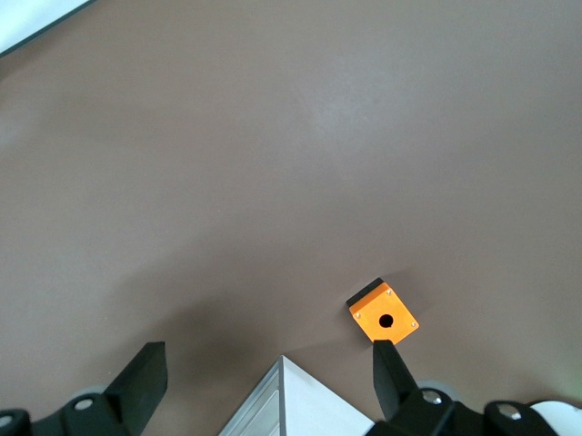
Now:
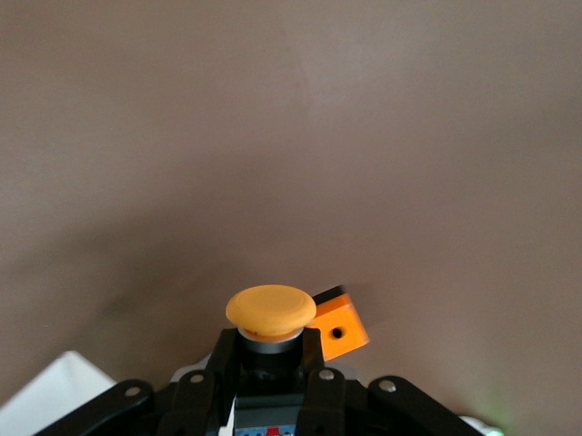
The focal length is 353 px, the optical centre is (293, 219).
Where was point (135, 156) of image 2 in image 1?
[168, 193]
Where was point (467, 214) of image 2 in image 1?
[484, 182]
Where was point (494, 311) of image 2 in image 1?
[544, 274]
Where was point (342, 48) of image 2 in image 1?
[327, 62]
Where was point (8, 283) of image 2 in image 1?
[74, 334]
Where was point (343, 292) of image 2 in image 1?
[383, 282]
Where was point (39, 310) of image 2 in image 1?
[102, 356]
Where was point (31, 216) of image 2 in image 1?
[87, 266]
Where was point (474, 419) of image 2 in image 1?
[562, 403]
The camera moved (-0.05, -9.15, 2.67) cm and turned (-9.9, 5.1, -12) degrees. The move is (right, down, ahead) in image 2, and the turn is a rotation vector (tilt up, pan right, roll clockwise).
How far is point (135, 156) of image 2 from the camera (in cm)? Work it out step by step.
In image 1: (168, 193)
Lens distortion: small
Without the rotation = (168, 193) rotated by (9.9, -5.1, 12) degrees = (142, 97)
Shift in y = 97 − 156 = -59 px
Pixels from centre = 97 − 219 = -122 px
Depth = (focal length × move down − pixels from centre × move ahead) ÷ shift = (353 × (-9.15) − (-122) × 2.67) ÷ (-59) = (-3229.95 − (-325.74)) ÷ (-59) = -2904.21 ÷ (-59) = 49.2 cm
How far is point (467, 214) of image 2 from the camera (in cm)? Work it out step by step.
In image 1: (484, 182)
Lens distortion: small
Without the rotation = (484, 182) rotated by (9.9, -5.1, 12) degrees = (459, 159)
Shift in y = 159 − 214 = -55 px
Pixels from centre = 159 − 219 = -60 px
Depth = (focal length × move down − pixels from centre × move ahead) ÷ shift = (353 × (-9.15) − (-60) × 2.67) ÷ (-55) = (-3229.95 − (-160.2)) ÷ (-55) = -3069.75 ÷ (-55) = 55.8 cm
